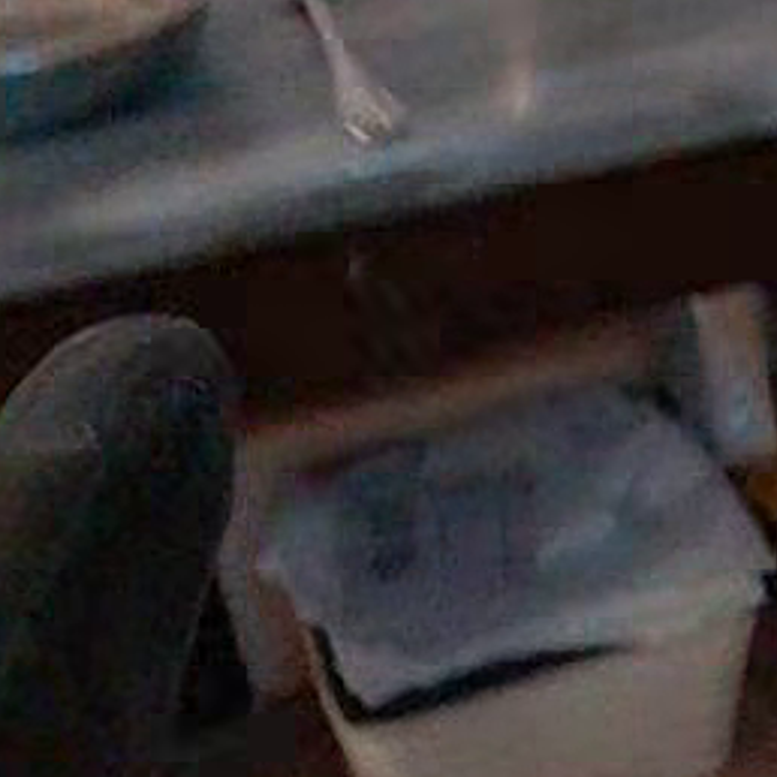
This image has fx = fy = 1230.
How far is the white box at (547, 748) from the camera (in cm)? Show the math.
Physical size ≈ 29.8 cm
Edges: (346, 764), (734, 735)
Size in pixels = sqrt((734 - 346)^2 + (764 - 735)^2) = 389 px
Depth = focal length * physical size / size in pixels = 1230 * 29.8 / 389 = 94.2 cm
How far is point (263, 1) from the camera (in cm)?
46.1
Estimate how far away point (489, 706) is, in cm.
84.0
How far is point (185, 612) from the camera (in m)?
0.09
